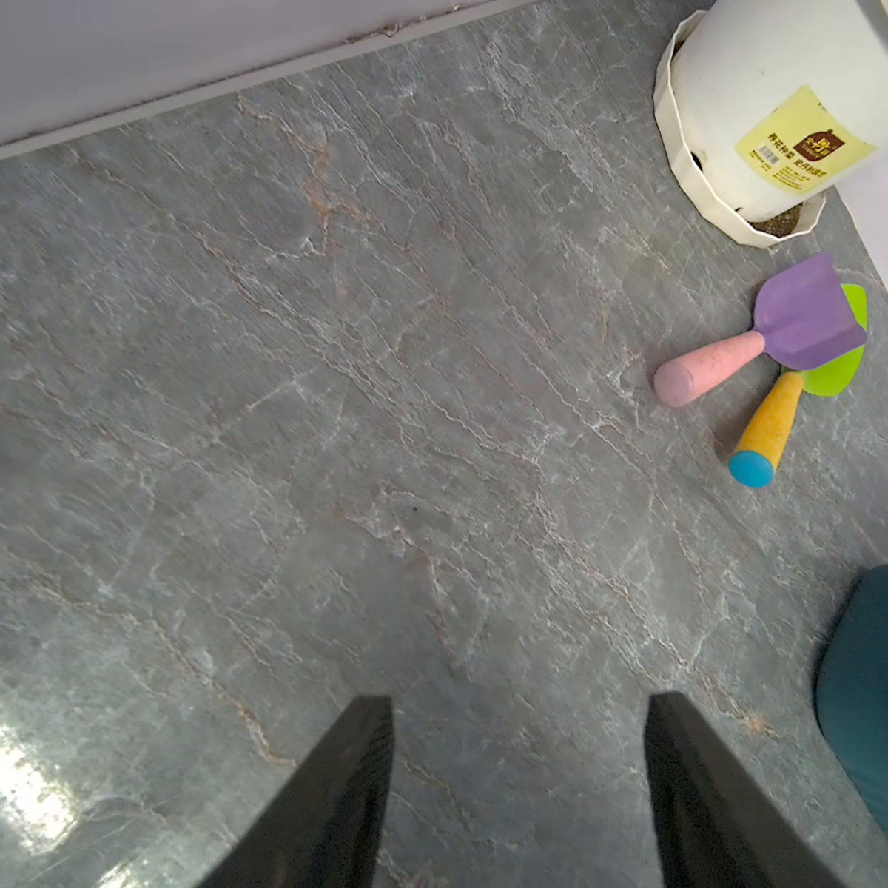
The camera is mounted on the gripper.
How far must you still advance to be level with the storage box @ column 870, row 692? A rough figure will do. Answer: Roughly 14 cm ahead of the tips.
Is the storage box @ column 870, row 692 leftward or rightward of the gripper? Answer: The storage box @ column 870, row 692? right.
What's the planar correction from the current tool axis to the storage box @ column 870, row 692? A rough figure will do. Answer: Move 22 cm right and 17 cm down.
